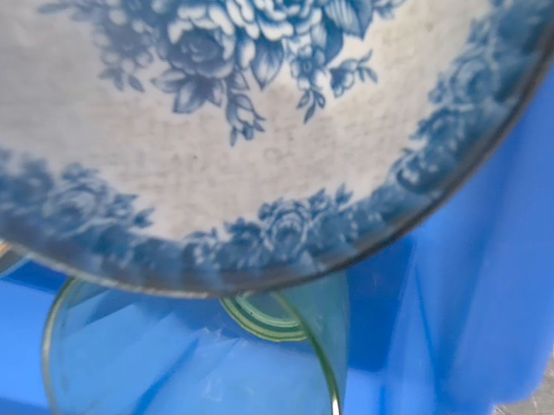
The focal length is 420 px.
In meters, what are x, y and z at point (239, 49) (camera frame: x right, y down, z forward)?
(-0.008, -0.036, 0.105)

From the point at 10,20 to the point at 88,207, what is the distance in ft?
0.13

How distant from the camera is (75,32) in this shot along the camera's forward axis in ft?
0.33

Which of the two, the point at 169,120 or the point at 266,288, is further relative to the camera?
the point at 169,120

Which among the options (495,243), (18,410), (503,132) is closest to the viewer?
(503,132)

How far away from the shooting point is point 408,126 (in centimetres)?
7.6

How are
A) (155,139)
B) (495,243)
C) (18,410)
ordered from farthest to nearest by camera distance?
(18,410) > (155,139) > (495,243)

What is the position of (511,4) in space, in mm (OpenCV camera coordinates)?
(35, -28, 59)

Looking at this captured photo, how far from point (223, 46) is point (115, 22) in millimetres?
24

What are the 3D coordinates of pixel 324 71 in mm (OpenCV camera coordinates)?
(12, -30, 99)

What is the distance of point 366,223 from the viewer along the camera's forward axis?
0.237 feet

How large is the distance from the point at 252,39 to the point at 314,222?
49 mm

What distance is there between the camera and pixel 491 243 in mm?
83

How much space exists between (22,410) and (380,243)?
0.16 meters

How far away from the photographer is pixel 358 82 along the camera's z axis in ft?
0.31

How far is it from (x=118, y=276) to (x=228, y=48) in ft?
0.19

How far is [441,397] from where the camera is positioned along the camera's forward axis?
9.5cm

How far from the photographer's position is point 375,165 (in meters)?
0.08

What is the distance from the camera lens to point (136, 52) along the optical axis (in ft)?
0.34

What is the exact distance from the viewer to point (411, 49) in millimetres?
83

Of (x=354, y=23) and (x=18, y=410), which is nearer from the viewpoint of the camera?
(x=354, y=23)

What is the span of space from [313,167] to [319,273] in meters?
0.03

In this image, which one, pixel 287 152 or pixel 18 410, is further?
pixel 18 410
